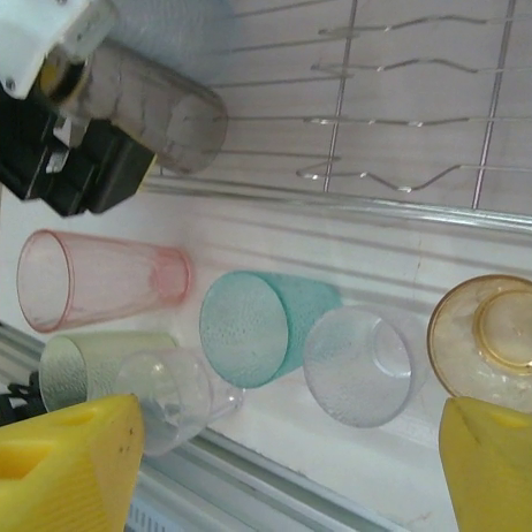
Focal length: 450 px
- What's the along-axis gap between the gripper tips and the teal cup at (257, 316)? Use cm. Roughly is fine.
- 17 centimetres along the approach axis.
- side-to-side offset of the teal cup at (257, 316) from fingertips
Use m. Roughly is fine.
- Should be 0.02 metres to the left.
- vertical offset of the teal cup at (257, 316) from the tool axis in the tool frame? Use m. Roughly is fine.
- Move the gripper 0.09 metres down.
